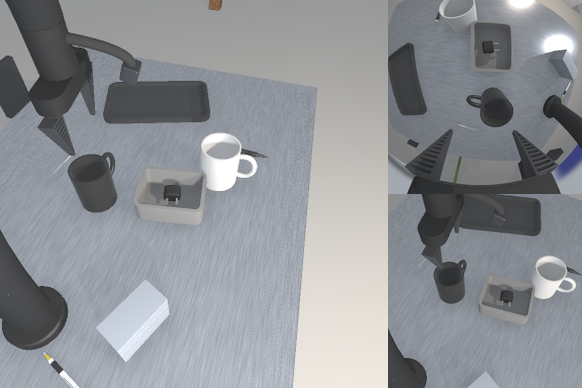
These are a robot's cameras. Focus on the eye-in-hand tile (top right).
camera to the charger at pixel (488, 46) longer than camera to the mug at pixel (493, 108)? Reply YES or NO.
NO.
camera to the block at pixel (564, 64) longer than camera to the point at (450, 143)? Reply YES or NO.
NO.
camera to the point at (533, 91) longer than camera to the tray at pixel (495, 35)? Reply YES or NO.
YES.
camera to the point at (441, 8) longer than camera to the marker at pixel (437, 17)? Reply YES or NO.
NO.
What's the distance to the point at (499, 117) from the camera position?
8.9in.
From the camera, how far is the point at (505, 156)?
14.5in.
